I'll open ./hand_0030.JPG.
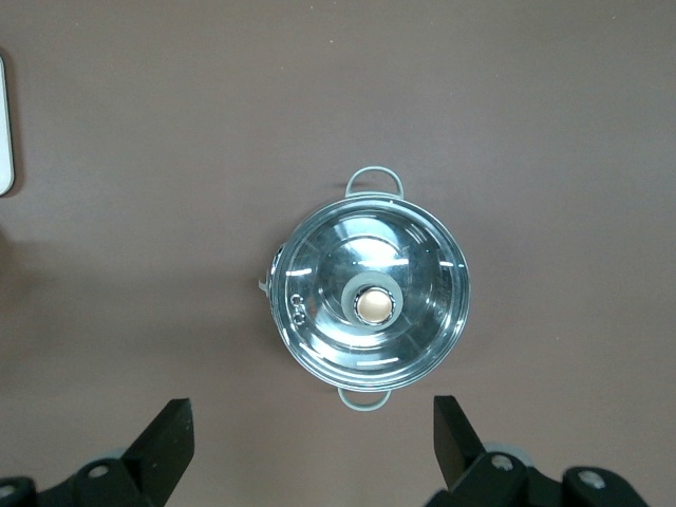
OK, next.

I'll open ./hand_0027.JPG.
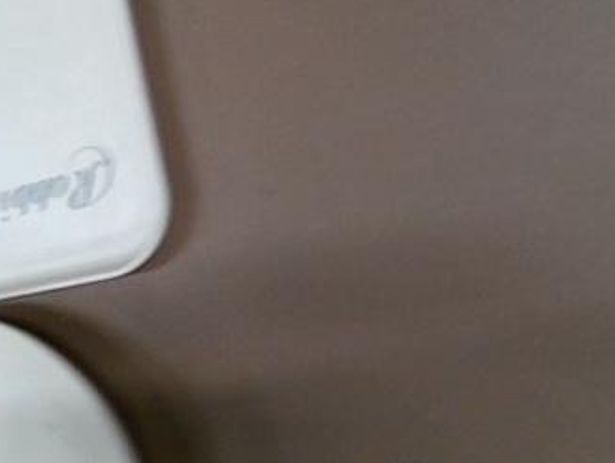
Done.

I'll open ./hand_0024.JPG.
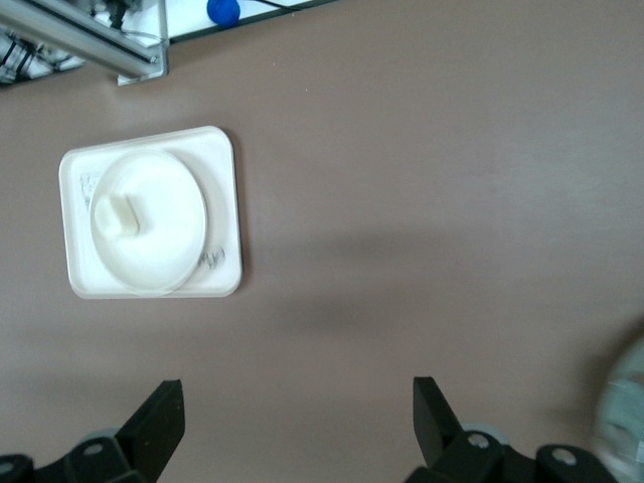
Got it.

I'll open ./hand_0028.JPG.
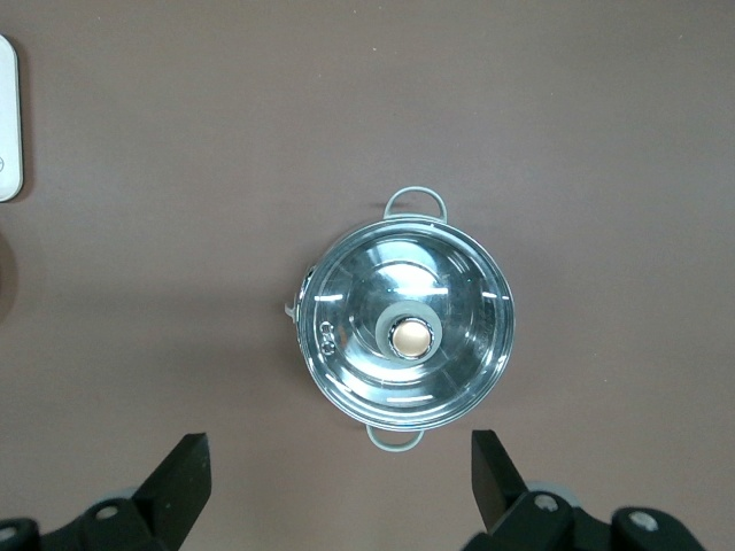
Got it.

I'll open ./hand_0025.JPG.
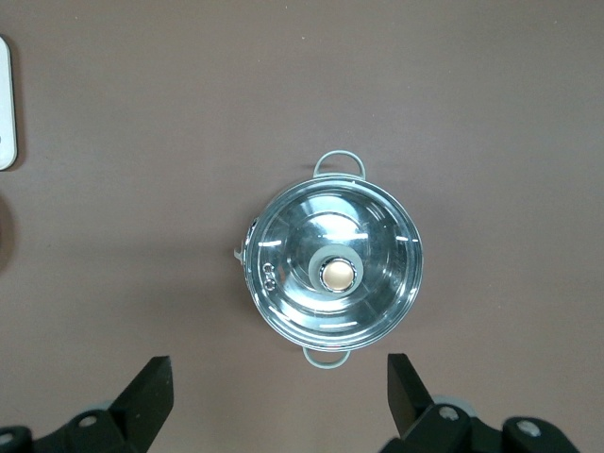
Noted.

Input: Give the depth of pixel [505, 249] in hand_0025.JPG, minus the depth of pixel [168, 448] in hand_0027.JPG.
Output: 11.7 inches
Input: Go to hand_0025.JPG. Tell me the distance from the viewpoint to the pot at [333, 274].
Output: 17.6 inches
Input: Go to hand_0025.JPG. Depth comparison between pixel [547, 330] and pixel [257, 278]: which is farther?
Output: Pixel [547, 330]
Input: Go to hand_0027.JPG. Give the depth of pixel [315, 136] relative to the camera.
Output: 11.9 inches
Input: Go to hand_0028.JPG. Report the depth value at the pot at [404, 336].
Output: 17.6 inches
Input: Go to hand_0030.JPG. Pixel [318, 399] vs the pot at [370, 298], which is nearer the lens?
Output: The pot at [370, 298]
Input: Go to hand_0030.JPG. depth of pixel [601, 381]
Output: 25.3 inches
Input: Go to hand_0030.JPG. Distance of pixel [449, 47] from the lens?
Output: 23.2 inches
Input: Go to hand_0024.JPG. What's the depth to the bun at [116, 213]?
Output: 20.4 inches
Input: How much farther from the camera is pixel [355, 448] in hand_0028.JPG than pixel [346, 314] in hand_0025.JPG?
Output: 3.4 inches
